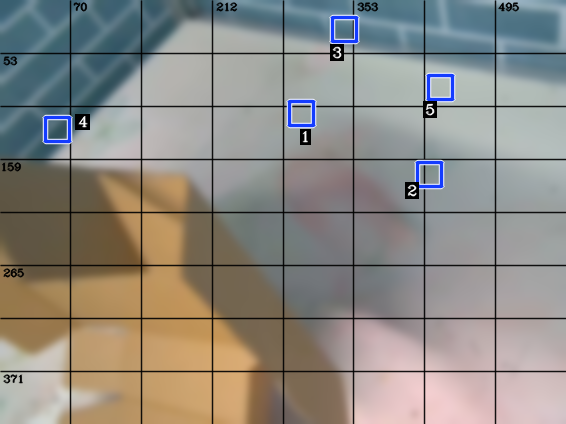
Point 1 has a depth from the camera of 20.1 in.
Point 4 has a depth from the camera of 29.4 in.
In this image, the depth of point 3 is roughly 23.1 in.
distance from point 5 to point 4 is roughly 23.2 in
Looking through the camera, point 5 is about 17.1 in away.
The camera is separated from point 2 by 15.1 in.
